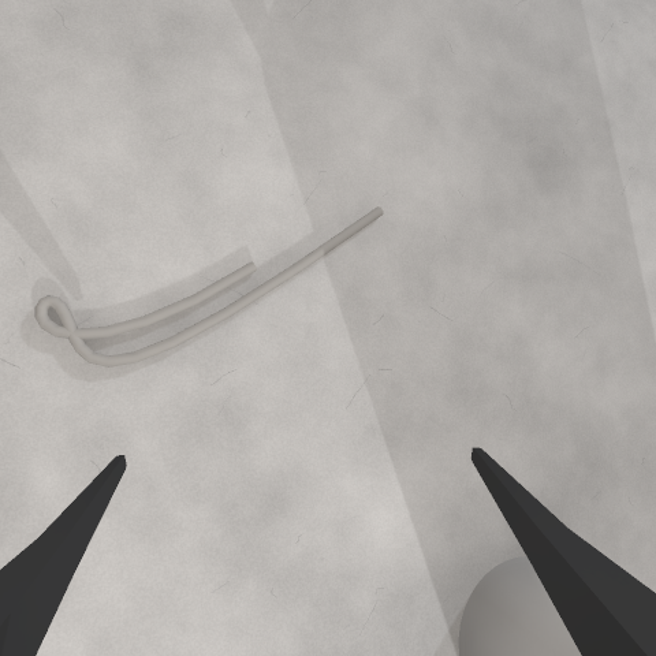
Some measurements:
Q: How far does the arm still need to advance before the fingertips are even with the point at (x=403, y=227)?
A: 0.084 m
Q: Give the along-axis distance from the fingertip plane to the point at (x=569, y=190).
A: 0.114 m
Q: What lateral offset separates the point at (x=319, y=610) from the gripper's fingertips?
A: Right by 0.009 m
